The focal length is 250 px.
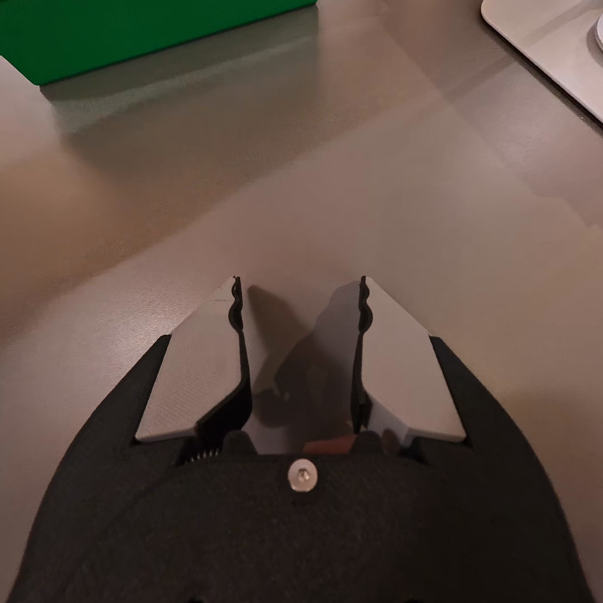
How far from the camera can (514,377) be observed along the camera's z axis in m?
0.138

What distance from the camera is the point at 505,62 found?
0.203 m

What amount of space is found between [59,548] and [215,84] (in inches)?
11.15

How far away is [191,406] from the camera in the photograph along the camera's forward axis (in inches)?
2.62

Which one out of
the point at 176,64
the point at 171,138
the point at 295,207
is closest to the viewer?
the point at 295,207

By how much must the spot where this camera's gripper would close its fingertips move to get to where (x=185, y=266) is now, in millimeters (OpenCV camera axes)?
(-76, -9, 15)

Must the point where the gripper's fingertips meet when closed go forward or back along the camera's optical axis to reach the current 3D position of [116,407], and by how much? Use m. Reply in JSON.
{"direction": "back", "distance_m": 0.087}

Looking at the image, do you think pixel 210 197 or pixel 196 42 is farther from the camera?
pixel 196 42

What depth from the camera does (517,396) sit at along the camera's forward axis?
135mm

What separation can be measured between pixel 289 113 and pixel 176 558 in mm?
248

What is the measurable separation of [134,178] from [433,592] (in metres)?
0.249

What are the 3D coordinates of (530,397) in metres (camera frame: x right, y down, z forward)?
(0.122, 0.051, 0.134)

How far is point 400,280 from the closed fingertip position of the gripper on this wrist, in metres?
0.062

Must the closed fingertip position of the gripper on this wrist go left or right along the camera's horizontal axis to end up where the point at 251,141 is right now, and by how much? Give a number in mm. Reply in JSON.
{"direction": "left", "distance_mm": 38}

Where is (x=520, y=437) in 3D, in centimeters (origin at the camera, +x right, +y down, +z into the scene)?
(5.2, 3.2, 6.0)

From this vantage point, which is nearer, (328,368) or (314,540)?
(314,540)

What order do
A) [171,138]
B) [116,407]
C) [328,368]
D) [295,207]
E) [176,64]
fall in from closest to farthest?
[116,407], [328,368], [295,207], [171,138], [176,64]

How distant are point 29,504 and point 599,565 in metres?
0.277

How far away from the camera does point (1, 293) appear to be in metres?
0.168

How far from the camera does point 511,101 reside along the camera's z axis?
0.191 metres

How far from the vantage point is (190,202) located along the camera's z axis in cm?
18.2

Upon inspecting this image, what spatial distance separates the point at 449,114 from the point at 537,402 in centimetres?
20.3

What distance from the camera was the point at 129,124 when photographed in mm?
205

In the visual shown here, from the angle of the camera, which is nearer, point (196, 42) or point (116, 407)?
point (116, 407)

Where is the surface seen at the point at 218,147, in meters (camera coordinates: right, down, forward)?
(-0.064, -0.118, 0.194)

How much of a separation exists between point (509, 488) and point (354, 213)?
156 millimetres

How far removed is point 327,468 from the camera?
0.166 feet
